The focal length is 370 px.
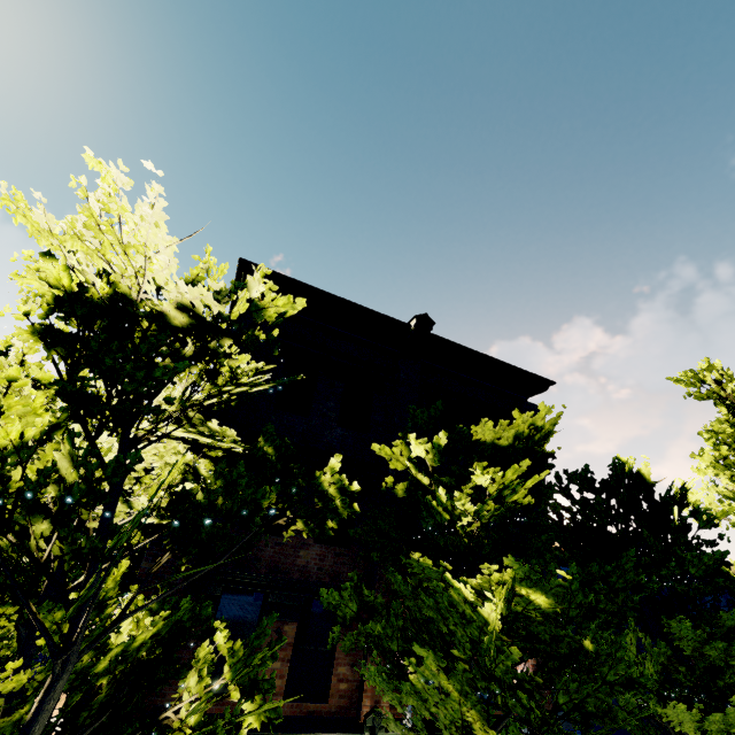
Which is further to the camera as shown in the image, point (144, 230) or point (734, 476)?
point (734, 476)

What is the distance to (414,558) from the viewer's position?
5.70m

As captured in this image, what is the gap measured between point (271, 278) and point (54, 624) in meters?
8.66

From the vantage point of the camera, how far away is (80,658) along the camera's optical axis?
3.79 metres

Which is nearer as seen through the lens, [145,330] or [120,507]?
[145,330]

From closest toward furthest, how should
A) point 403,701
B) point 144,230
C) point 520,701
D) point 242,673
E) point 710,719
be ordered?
point 144,230
point 242,673
point 520,701
point 403,701
point 710,719

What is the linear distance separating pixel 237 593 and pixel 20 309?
79.3 ft

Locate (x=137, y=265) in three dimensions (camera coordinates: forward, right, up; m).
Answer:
(3.83, -2.40, 1.06)

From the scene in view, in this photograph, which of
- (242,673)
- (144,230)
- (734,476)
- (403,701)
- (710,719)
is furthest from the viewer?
(734,476)

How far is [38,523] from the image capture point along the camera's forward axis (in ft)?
10.7

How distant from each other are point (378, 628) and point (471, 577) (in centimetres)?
198

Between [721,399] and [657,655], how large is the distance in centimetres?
1178

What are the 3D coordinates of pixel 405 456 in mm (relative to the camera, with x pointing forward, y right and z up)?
(6906, 723, -1673)

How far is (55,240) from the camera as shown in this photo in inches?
157

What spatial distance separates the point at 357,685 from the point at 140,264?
31.3 ft

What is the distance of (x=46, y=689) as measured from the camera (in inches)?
140

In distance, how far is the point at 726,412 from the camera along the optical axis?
1541 cm

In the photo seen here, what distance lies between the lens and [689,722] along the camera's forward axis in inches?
263

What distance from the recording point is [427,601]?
5.74 m

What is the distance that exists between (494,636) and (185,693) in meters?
3.70

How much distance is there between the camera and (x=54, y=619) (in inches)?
154

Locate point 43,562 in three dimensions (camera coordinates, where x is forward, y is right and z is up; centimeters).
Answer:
(325, -287, -172)

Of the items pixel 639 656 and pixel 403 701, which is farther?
pixel 639 656
